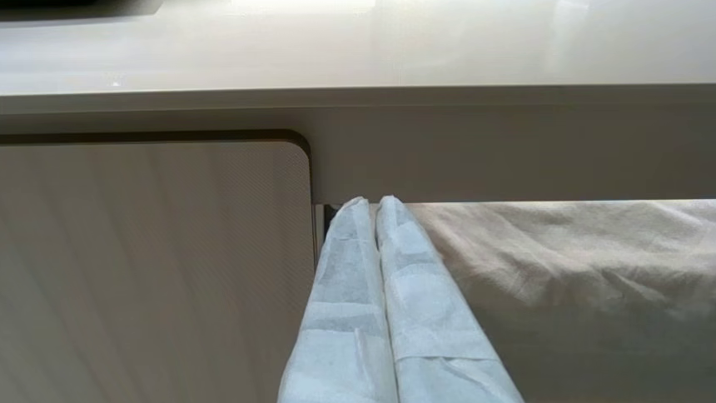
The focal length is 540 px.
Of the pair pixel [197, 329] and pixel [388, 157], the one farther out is pixel [197, 329].
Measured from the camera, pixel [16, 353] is fifty-two centimetres away.
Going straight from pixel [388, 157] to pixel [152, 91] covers seventeen centimetres.
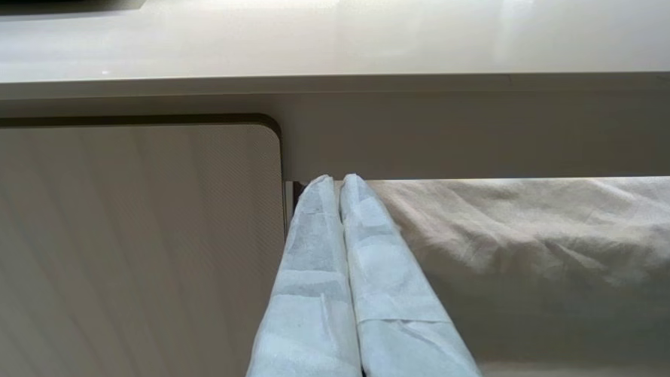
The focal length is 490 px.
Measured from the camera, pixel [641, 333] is seventy-two centimetres away.
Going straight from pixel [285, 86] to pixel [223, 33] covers ten centimetres.
